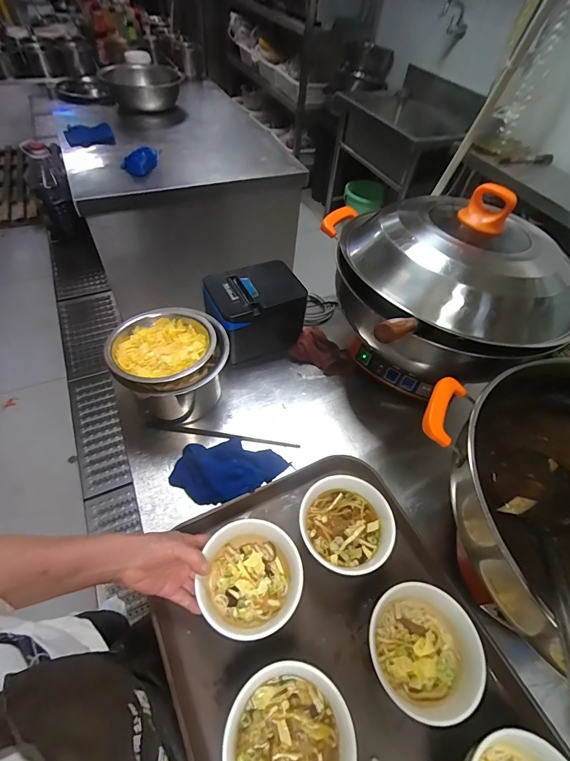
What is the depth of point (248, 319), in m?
0.680
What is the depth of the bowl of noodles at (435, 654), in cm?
43.6
